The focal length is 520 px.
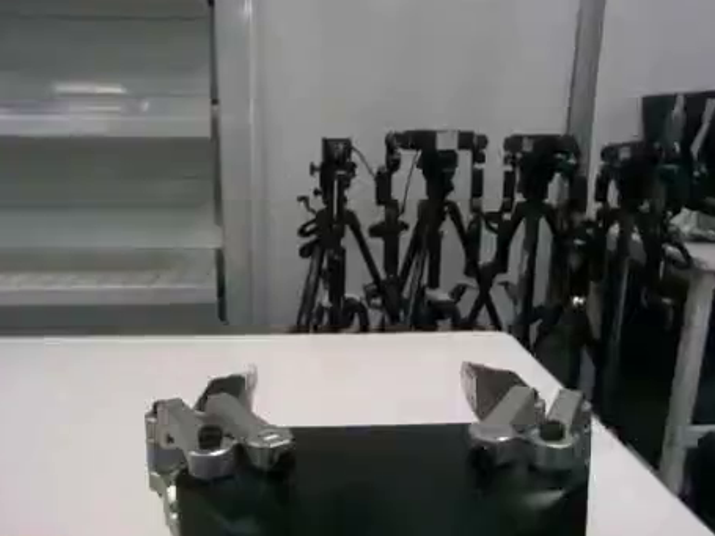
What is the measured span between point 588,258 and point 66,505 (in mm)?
1290

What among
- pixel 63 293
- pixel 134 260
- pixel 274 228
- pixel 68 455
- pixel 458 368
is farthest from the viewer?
pixel 274 228

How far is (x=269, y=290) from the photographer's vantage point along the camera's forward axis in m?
1.737

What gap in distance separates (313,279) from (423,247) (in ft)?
0.962

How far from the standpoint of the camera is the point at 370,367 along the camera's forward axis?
24.94 inches

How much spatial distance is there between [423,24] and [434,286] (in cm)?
86.6

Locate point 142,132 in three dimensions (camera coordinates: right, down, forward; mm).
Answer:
(-458, -287, 1098)

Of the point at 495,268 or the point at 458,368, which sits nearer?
the point at 458,368

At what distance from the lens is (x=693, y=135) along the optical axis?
1495mm

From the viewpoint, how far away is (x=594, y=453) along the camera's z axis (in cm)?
46.1

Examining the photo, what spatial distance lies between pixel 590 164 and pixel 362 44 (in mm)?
868

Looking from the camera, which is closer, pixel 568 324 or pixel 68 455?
pixel 68 455

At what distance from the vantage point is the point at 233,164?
3.558 feet

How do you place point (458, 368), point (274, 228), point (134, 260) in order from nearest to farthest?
point (458, 368)
point (134, 260)
point (274, 228)

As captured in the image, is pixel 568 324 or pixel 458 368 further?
pixel 568 324

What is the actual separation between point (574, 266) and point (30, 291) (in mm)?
1273

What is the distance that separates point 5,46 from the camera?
1395 millimetres

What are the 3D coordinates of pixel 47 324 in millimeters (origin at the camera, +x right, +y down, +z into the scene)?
(-900, 164, 1491)

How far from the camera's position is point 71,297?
44.88 inches

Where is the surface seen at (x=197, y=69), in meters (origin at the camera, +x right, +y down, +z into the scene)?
(-0.450, -0.554, 1.450)

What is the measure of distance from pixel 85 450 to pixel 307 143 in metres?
1.354

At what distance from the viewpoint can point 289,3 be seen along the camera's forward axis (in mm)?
1598

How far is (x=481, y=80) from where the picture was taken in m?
1.719
